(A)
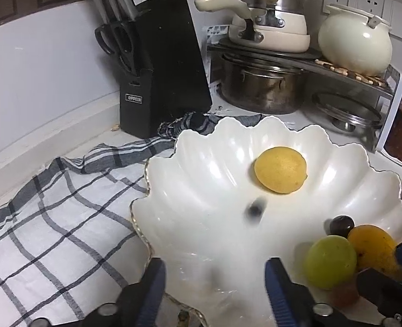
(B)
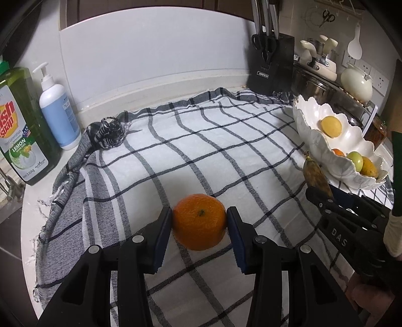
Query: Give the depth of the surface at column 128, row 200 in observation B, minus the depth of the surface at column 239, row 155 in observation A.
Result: -13.0 cm
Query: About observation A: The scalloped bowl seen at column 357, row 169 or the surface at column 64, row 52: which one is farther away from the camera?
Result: the surface at column 64, row 52
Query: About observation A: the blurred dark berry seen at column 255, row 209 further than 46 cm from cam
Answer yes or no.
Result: no
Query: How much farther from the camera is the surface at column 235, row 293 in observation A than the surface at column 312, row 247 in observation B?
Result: 5.0 cm
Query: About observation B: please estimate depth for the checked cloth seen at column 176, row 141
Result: around 24.8 cm
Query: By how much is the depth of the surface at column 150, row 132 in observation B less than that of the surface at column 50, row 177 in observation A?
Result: 5.8 cm
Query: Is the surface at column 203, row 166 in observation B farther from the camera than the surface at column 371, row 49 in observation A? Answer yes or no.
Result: no
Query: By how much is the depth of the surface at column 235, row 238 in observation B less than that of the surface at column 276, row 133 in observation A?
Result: 22.7 cm
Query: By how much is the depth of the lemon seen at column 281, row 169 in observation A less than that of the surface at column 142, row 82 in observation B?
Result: 4.5 cm
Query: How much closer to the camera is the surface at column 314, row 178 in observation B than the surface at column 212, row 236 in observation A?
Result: 6.9 cm
